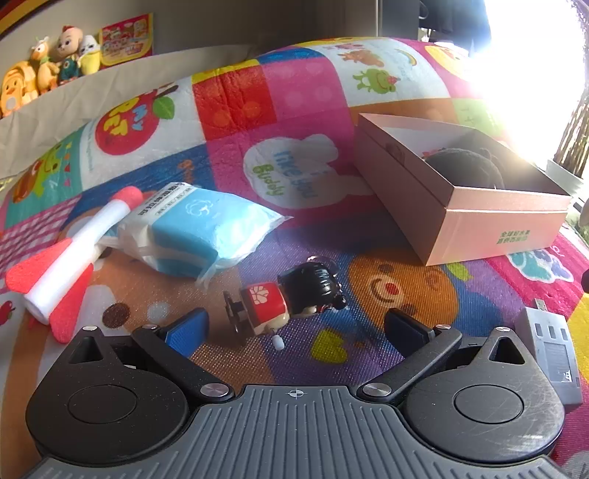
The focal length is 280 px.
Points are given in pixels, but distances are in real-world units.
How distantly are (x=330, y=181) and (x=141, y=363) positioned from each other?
0.868 feet

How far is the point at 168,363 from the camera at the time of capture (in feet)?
0.23

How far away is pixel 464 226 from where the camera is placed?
0.17 m

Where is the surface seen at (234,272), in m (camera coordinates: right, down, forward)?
(-0.044, 0.020, 0.190)

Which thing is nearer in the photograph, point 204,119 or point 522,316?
point 522,316

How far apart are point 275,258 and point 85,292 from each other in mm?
154

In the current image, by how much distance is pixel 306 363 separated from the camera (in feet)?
0.45

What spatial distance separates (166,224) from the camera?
0.16 meters

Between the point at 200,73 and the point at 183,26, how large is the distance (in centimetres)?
83.6

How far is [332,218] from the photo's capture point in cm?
24.6

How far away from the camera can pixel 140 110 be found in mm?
313

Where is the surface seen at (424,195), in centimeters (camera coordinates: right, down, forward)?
(9.3, -3.6, 18.6)

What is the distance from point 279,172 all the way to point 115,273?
21.2 cm

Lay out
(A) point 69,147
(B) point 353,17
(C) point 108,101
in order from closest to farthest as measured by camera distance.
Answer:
(A) point 69,147 → (B) point 353,17 → (C) point 108,101

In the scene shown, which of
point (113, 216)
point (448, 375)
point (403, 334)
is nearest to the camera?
point (448, 375)

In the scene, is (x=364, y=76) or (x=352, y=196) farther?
(x=364, y=76)

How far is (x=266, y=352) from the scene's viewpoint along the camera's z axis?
14.3 centimetres

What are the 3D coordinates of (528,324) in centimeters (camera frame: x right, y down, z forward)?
(15.2, 5.3, 12.8)

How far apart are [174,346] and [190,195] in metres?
0.12

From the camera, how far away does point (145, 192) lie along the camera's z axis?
289 millimetres

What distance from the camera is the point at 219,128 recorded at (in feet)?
1.09

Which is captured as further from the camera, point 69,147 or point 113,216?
point 69,147

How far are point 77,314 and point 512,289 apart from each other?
337 mm
